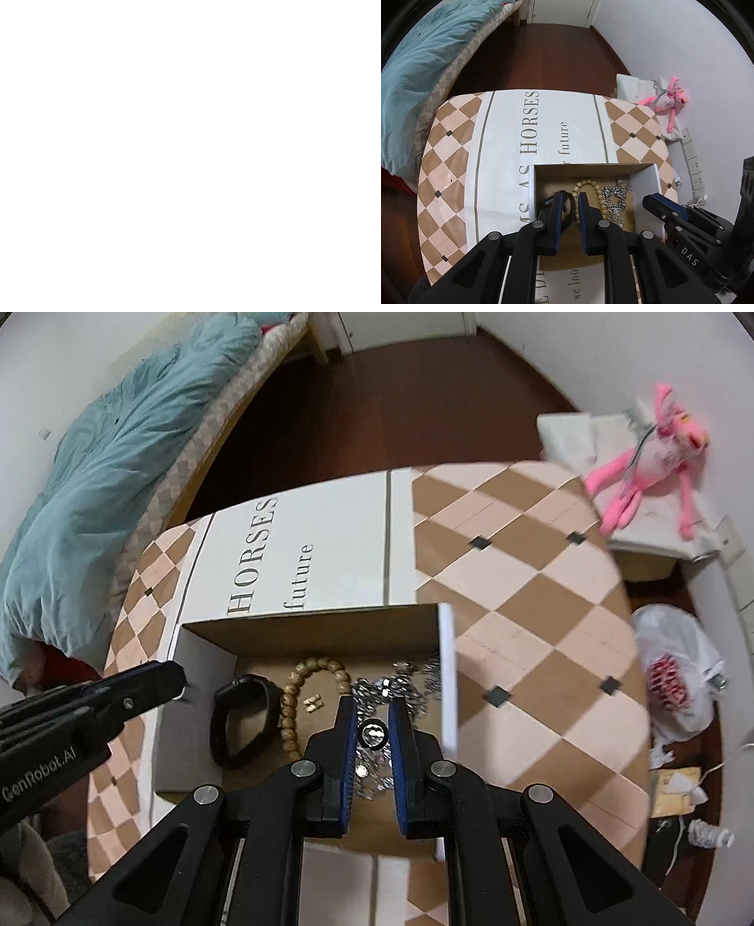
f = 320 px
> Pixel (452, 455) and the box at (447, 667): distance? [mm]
Around 975 mm.
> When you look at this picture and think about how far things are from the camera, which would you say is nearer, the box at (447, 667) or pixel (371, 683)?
The box at (447, 667) is closer.
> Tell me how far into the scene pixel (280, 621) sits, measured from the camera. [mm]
About 178 mm from the camera.
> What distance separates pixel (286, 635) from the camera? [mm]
197 mm or so.
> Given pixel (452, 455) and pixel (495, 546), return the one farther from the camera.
Pixel (452, 455), I'd say.
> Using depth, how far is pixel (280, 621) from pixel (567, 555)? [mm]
About 216 mm apart.
